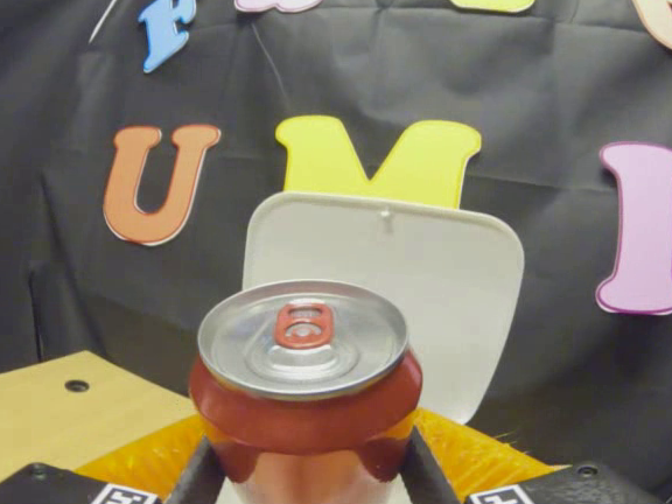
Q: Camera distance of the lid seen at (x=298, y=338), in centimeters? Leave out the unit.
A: 9.4
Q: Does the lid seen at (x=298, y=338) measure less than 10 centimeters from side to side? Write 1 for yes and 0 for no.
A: 1
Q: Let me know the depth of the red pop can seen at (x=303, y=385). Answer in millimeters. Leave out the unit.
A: 79
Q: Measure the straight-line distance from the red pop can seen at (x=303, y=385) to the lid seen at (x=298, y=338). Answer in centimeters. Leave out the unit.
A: 1.7
